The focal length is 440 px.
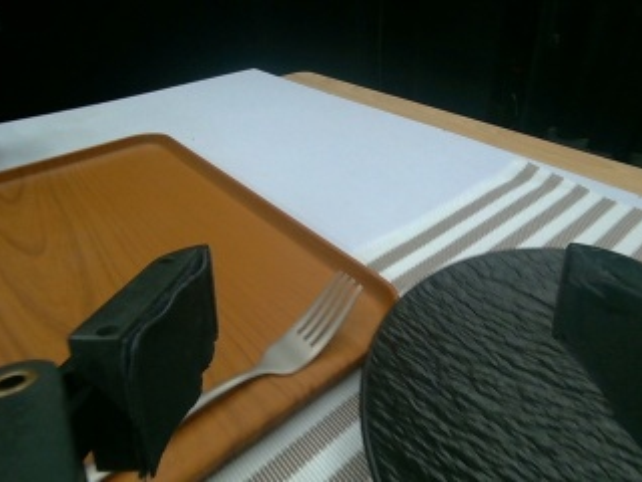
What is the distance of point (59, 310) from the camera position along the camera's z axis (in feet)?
0.885

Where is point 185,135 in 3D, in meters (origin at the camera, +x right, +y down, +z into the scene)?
(-0.151, -0.118, 0.496)

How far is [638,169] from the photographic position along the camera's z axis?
400mm

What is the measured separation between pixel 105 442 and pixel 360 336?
17.8 centimetres

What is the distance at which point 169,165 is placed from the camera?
1.407ft

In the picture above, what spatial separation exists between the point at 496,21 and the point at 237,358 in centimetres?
151.6

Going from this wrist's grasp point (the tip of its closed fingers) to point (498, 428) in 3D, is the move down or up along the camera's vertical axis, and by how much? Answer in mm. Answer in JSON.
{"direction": "down", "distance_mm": 70}

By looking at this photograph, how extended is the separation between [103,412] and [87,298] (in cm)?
24.0

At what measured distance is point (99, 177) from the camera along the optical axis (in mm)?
415

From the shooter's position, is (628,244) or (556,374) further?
(628,244)

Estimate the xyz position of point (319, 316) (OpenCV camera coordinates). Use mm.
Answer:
(0, 42, 246)

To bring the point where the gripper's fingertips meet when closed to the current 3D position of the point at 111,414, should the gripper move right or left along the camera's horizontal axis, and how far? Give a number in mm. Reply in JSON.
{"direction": "left", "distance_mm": 46}

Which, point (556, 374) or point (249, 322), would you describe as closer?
point (556, 374)

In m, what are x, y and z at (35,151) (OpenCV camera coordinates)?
(-0.307, -0.096, 0.483)

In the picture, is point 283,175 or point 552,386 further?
point 283,175

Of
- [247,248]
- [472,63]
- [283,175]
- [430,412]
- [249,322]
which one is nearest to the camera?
[430,412]

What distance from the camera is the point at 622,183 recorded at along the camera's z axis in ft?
1.225

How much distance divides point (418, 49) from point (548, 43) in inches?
17.55

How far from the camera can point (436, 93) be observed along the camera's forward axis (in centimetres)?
153.4

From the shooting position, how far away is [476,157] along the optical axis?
1.336 ft

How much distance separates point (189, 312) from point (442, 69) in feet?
5.229

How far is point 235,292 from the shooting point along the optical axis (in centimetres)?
27.3

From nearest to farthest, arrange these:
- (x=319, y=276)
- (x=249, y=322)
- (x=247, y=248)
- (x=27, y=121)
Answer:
(x=249, y=322) → (x=319, y=276) → (x=247, y=248) → (x=27, y=121)

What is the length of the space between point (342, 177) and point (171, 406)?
12.99 inches

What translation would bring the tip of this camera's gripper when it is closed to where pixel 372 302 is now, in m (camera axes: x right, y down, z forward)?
(0.015, 0.028, 0.145)

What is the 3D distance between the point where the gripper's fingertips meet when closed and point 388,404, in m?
0.091

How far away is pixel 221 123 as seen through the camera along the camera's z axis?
52.2 centimetres
